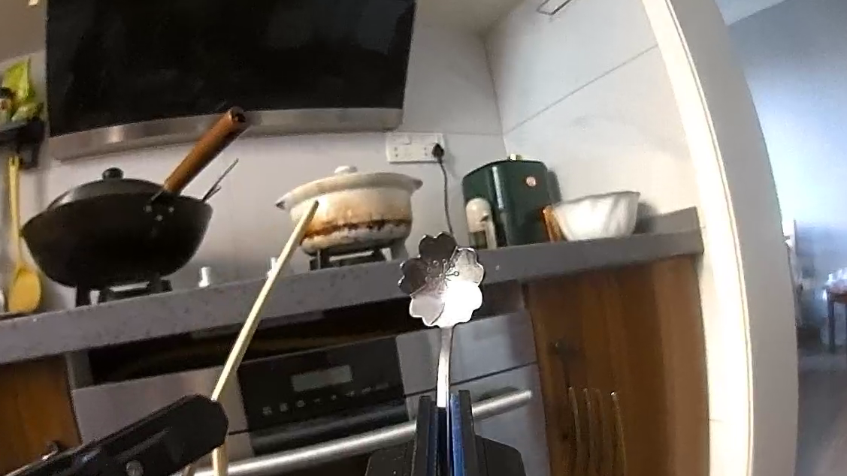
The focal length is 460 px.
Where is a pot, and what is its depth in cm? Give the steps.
Pixel: (364, 212)
Opposite edges: (346, 165), (354, 249)
Apparent span = √((354 - 346)² + (249 - 165)²) = 84 px
Physical span ≈ 14.2 cm
Distance = focal length · physical span / apparent span = 460 · 14.2 / 84 = 77.8 cm
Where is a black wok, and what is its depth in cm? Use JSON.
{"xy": [113, 232], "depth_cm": 53.1}
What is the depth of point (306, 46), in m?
0.93
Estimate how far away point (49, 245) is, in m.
0.50
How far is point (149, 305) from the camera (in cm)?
39.9
